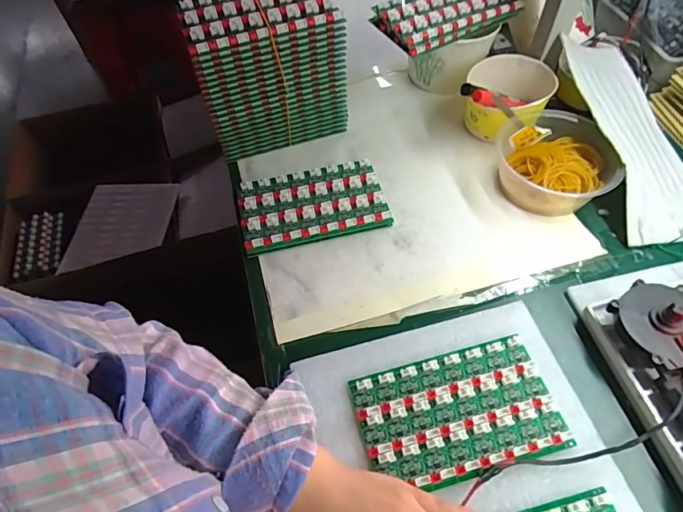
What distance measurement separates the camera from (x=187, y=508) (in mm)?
240

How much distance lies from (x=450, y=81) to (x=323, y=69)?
207 millimetres

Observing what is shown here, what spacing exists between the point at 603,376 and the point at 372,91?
1.626 feet

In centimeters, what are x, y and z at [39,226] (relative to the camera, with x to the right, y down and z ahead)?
(-74.8, -7.4, 112.3)

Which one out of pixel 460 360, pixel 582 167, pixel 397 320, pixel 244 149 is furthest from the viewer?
pixel 244 149

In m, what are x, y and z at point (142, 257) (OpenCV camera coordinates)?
(-0.385, 0.004, 0.878)

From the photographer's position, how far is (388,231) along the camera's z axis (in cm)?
53.8

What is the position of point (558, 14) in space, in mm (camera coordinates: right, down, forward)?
(267, -297, 559)

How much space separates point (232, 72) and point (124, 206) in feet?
2.381

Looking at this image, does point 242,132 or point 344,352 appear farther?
point 242,132

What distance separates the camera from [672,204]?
0.525 m

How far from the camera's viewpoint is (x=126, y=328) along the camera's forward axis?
1.147 ft

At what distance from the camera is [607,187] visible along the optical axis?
50.5cm

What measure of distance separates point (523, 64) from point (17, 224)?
46.71 inches

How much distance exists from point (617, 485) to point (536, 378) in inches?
3.94

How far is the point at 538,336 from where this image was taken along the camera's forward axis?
44.9 centimetres

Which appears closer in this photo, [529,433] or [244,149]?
[529,433]

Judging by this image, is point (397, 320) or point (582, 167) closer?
point (397, 320)

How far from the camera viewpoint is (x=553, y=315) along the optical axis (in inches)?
18.90

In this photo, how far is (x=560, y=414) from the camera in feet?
1.323

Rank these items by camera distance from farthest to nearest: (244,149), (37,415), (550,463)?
(244,149) > (550,463) > (37,415)

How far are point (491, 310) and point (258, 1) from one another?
0.439 metres

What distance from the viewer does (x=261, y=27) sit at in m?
0.493
